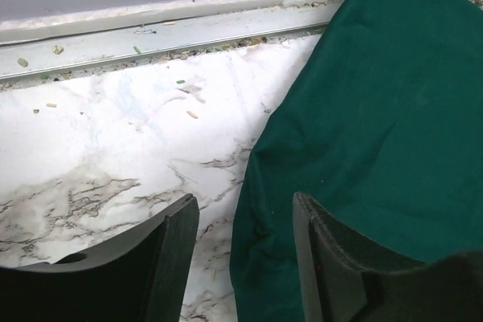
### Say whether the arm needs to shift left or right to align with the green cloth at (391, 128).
right

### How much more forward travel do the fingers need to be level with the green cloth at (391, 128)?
8.1 centimetres

